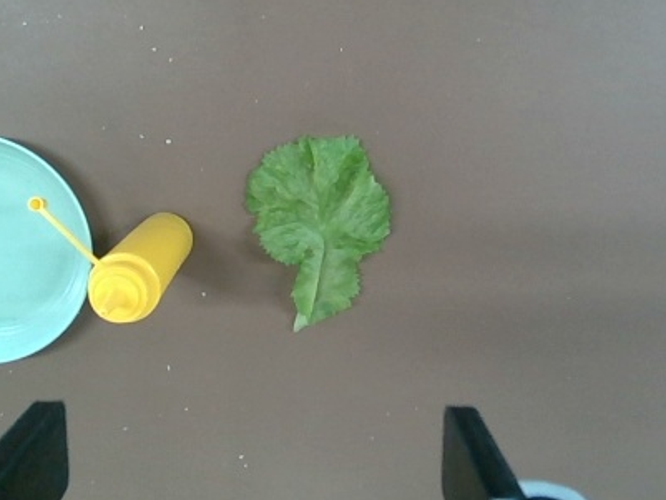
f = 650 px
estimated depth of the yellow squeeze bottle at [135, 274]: 40.7 centimeters
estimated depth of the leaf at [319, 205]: 54.0 centimeters
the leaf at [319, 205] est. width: 10.9 centimeters
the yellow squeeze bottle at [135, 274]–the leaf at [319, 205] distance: 18.4 centimeters
